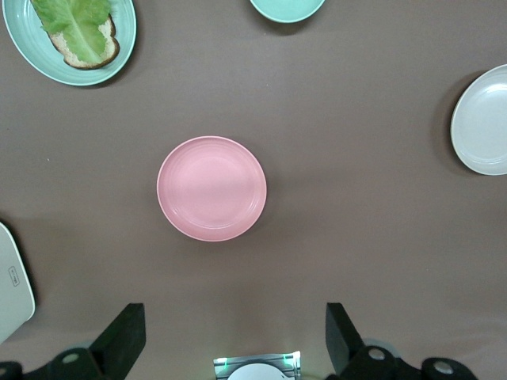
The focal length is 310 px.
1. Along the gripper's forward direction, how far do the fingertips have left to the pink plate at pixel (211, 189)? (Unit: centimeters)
roughly 42.3 cm
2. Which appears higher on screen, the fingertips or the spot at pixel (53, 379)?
the fingertips
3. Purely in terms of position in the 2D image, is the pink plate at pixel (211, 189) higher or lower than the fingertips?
higher
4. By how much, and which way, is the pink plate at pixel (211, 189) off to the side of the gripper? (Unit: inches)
left 2.9 in
